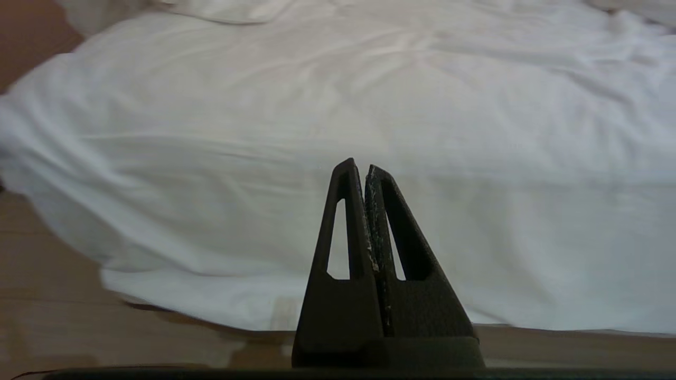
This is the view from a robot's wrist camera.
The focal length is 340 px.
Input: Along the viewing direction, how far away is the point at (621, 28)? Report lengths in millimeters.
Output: 472 mm
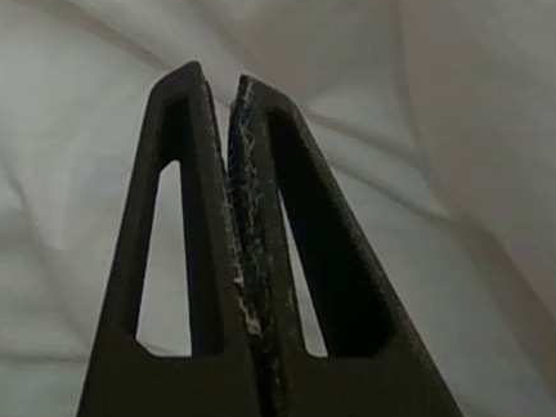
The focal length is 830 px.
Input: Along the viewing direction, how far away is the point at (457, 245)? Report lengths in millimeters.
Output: 279 mm
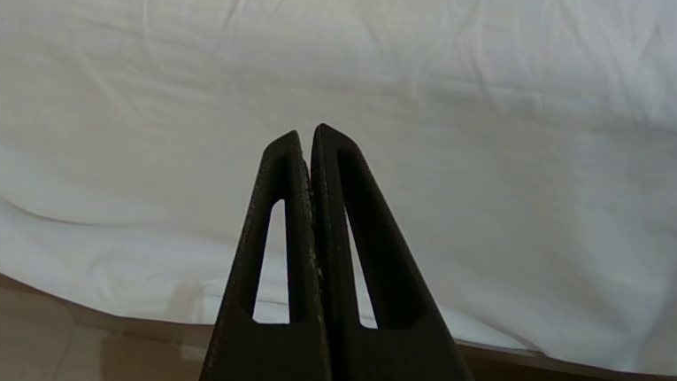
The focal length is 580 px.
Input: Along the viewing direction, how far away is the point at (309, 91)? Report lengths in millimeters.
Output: 337 mm
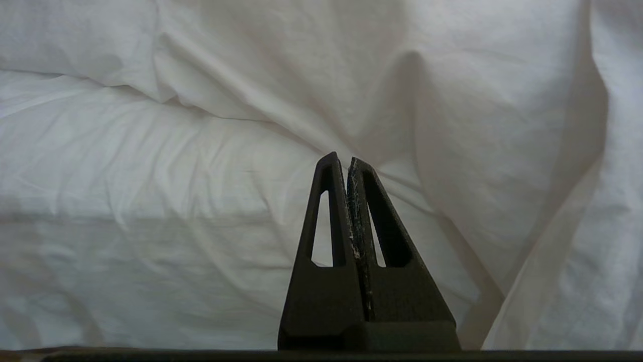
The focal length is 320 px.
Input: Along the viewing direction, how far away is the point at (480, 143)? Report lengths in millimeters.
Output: 188 mm
